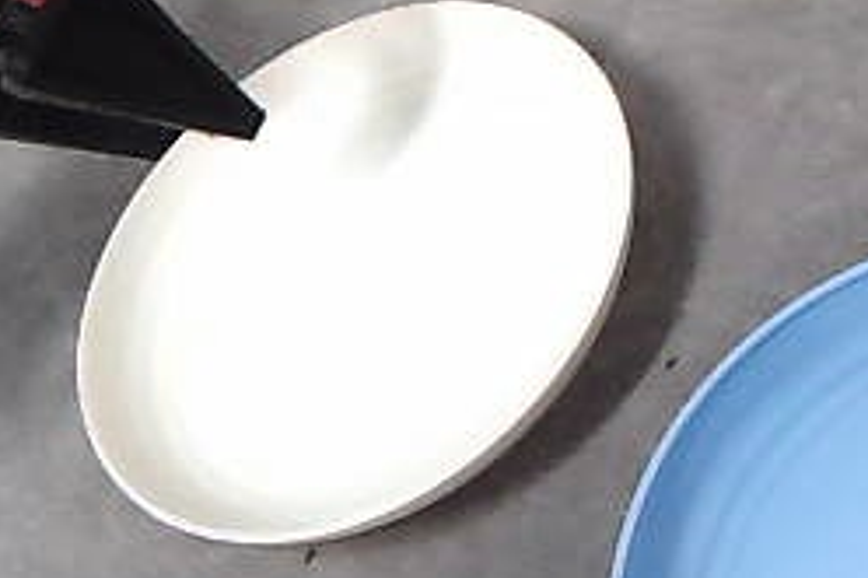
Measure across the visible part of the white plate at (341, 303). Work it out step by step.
Physical size ≈ 19.4 cm
Opposite edges: (127, 488), (592, 67)
Apparent size = √((592 - 127)² + (488 - 67)²) = 627 px
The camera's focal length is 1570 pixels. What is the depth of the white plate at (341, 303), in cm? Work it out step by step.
Distance from the camera = focal length · physical size / apparent size = 1570 · 19.4 / 627 = 48.6 cm
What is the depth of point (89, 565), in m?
0.506
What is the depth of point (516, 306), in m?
0.472
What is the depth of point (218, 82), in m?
0.503
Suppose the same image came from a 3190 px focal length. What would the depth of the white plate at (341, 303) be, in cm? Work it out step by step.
Distance from the camera = focal length · physical size / apparent size = 3190 · 19.4 / 627 = 98.7 cm
